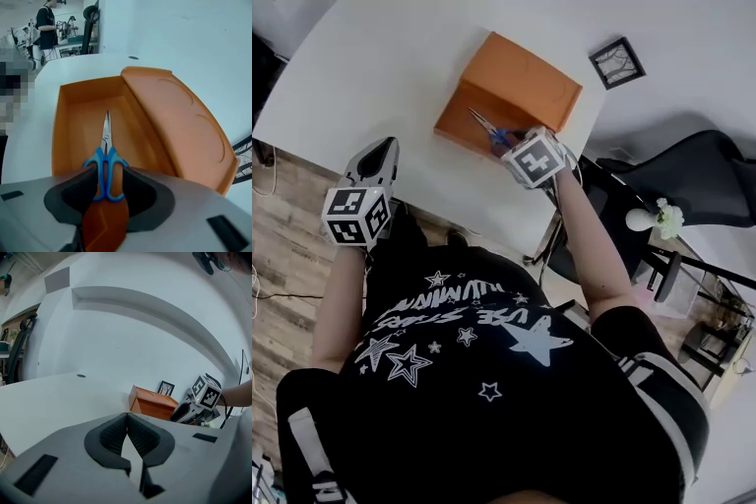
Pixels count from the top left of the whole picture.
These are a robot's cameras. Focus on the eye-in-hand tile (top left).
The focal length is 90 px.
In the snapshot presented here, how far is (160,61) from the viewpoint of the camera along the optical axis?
0.45 meters

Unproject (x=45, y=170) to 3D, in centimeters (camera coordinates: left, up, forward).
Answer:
(13.8, -8.3, 10.7)

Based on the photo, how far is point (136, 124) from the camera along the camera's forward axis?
0.19 meters

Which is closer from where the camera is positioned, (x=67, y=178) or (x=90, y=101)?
(x=67, y=178)

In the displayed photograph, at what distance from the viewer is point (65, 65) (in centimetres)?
32.5

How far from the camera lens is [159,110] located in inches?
5.36

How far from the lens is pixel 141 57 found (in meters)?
0.52

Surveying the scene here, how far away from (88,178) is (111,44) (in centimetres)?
101.7

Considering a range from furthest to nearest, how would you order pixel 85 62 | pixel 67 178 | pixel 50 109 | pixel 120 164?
pixel 85 62 > pixel 50 109 > pixel 120 164 > pixel 67 178

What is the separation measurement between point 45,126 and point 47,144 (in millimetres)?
47

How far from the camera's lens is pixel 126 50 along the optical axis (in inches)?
27.97

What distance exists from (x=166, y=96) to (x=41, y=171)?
27.0 cm

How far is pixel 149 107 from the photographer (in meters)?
0.14

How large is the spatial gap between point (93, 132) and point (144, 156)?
104mm

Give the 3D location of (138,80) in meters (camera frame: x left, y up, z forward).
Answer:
(-0.030, 0.094, 0.171)

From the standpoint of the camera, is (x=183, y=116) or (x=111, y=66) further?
(x=111, y=66)

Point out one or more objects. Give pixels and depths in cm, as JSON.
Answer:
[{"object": "open orange box", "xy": [73, 129], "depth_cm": 14.4}]

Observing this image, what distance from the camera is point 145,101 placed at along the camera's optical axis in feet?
0.46
